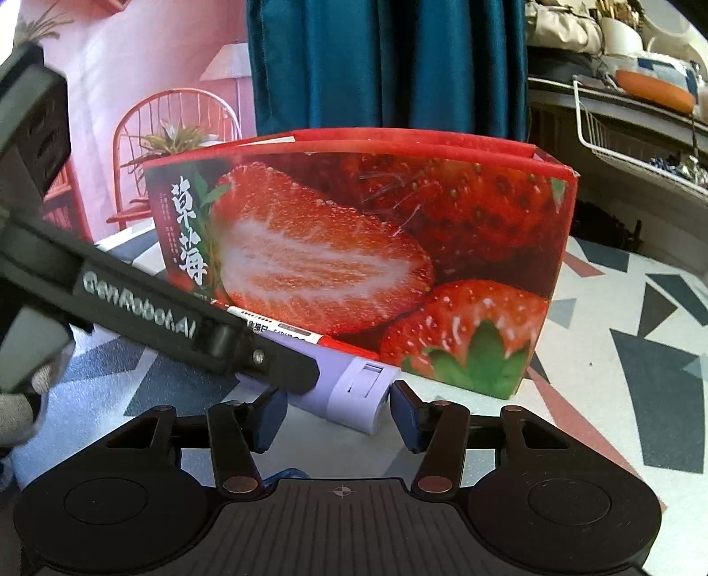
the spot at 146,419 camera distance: 3 in
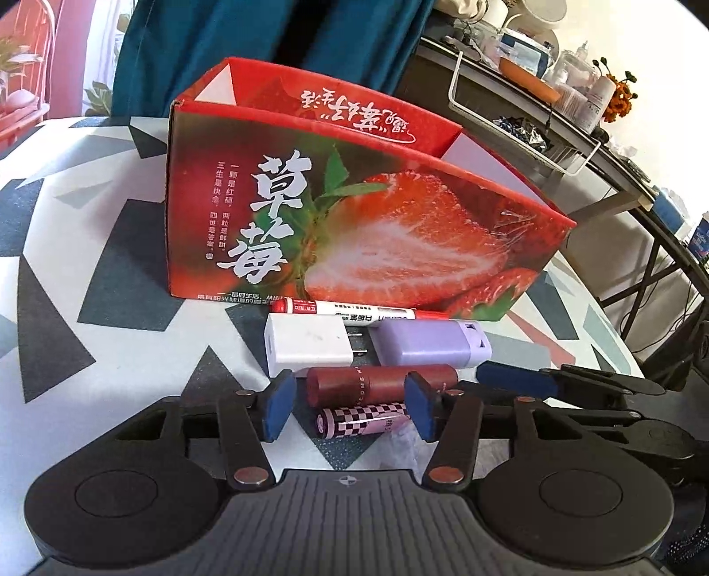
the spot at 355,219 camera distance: 7 in
